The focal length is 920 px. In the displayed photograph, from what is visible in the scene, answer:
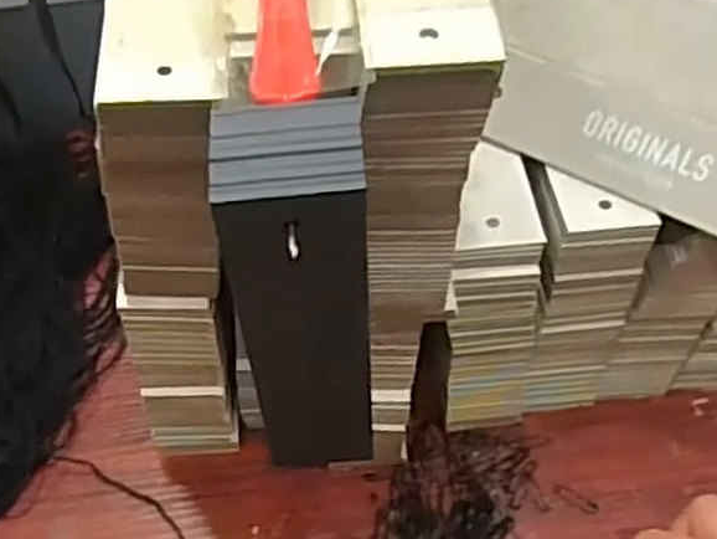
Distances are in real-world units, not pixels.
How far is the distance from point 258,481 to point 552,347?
13.0cm

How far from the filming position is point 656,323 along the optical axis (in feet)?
1.215

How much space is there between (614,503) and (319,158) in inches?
9.60

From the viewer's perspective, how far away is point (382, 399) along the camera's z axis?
0.338m

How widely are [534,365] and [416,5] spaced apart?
18.7cm

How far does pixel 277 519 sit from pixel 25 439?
0.363ft

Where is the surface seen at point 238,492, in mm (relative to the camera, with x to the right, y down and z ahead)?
(-50, 92, 372)

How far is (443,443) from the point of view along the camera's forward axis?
1.280ft

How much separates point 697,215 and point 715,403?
0.119 m

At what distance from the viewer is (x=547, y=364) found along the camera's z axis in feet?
1.228

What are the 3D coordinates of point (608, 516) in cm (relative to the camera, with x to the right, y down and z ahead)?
(9.9, 9.9, 37.2)

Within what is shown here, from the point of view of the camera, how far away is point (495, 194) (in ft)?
1.087

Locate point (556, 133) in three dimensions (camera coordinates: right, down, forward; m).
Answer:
(0.068, -0.047, 0.334)

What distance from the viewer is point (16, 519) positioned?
0.360 m

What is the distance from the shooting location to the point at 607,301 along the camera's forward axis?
35.6 centimetres

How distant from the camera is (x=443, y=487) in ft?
1.242

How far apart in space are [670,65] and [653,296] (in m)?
0.085

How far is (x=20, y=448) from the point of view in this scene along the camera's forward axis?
14.56 inches
